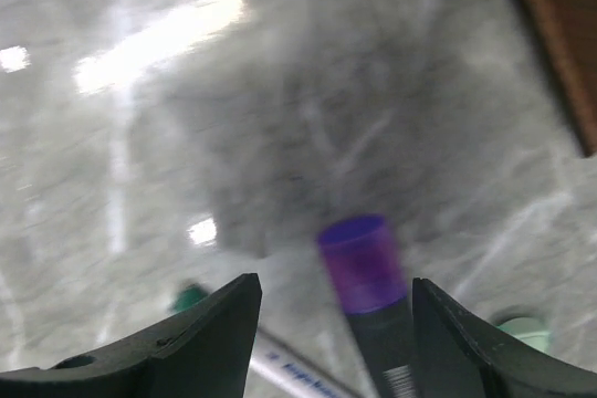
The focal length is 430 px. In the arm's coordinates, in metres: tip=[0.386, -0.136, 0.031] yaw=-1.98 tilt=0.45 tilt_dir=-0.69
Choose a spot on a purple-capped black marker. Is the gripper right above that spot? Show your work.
Purple-capped black marker: pixel (370, 299)
Going straight down, the gripper lands at: (333, 277)
Offset right in the picture ≈ 0.013 m
Offset up in the picture ≈ -0.007 m
Picture right, in the arm's axes = (cos(yaw), sin(yaw)) = (cos(-1.98), sin(-1.98)) = (-0.398, -0.917)
Picture up, in the arm's axes = (-sin(yaw), cos(yaw)) = (0.917, -0.398)
Move = offset right × picture right + offset up × picture up = 0.013 × (-0.398, -0.917) + (-0.007) × (0.917, -0.398) = (-0.012, -0.009) m
Goal = tip + move = (0.386, -0.136) + (-0.012, -0.009) = (0.374, -0.145) m
Distance to move = √((-0.012)² + (-0.009)²) = 0.015 m
Lined up (within 0.02 m)? 0.015 < 0.02, so yes
